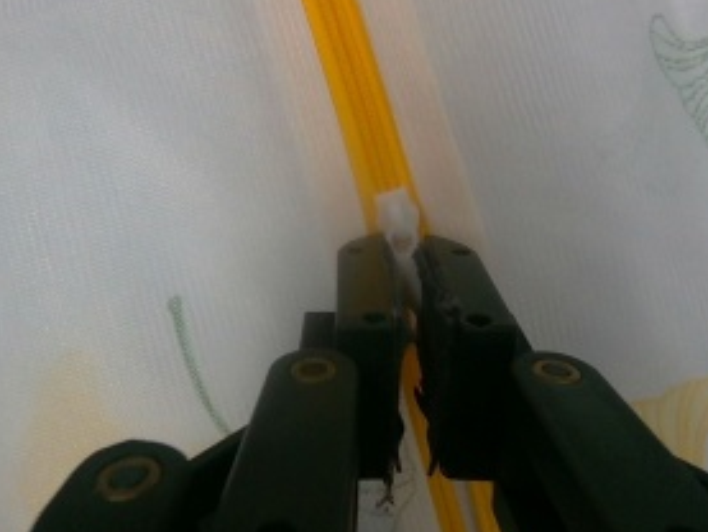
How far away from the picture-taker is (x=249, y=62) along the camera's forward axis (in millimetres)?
102

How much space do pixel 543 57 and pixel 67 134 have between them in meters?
0.101

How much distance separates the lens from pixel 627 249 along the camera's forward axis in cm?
12.5

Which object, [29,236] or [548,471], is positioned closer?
[548,471]

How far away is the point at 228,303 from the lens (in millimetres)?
108

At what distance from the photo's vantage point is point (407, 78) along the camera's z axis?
105 mm

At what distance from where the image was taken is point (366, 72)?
10.4 centimetres

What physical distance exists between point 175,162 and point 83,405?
2.06 inches

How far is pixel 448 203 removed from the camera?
108 mm

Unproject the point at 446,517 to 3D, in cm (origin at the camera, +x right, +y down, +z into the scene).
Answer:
(1.7, 4.7, 10.4)

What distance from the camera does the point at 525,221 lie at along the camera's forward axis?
0.349 feet

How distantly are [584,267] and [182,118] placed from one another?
0.265 feet

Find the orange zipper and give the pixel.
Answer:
(343, 67)

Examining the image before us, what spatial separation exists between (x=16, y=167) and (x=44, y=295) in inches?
0.99

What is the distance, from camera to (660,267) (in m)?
0.126

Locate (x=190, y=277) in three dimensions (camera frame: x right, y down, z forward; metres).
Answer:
(-0.032, 0.002, 0.107)
